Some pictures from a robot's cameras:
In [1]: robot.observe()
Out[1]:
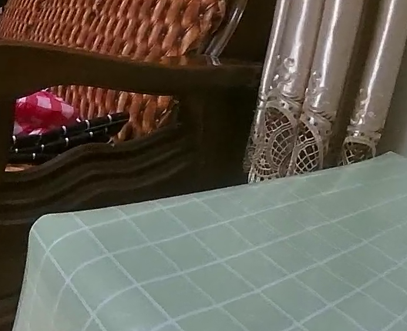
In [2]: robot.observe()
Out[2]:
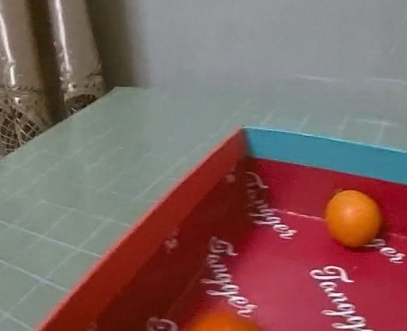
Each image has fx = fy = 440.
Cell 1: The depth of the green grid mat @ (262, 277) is 11.0 inches.
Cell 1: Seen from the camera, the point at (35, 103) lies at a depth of 31.1 inches.
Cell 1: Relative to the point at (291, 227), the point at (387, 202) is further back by 3.3 inches.
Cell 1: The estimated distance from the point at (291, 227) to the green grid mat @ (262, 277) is 3.2 inches.
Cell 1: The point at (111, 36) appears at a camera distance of 37.6 inches.
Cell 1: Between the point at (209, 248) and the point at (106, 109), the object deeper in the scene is the point at (106, 109).
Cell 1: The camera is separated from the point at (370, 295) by 10.9 inches.
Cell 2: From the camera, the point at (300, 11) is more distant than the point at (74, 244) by 7.6 inches.
